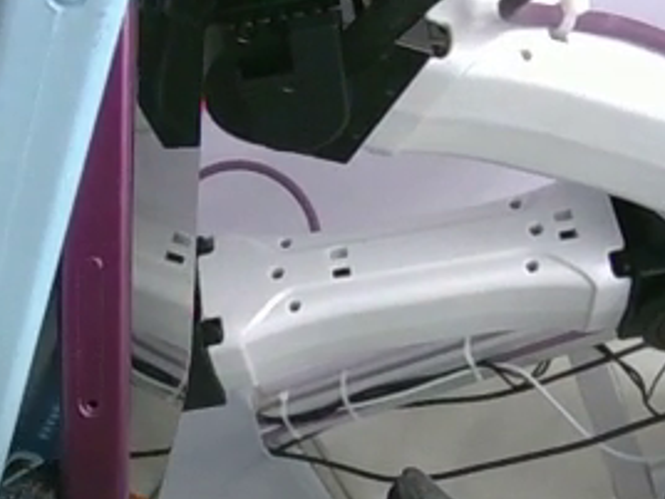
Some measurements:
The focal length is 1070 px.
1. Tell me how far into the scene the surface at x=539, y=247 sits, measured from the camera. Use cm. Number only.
48.8
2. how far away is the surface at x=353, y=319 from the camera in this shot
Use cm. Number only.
49.1
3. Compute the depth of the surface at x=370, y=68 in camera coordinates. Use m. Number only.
0.340
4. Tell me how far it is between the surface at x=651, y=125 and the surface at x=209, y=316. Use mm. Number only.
209
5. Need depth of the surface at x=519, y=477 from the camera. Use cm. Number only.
112.0
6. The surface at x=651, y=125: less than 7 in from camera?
No
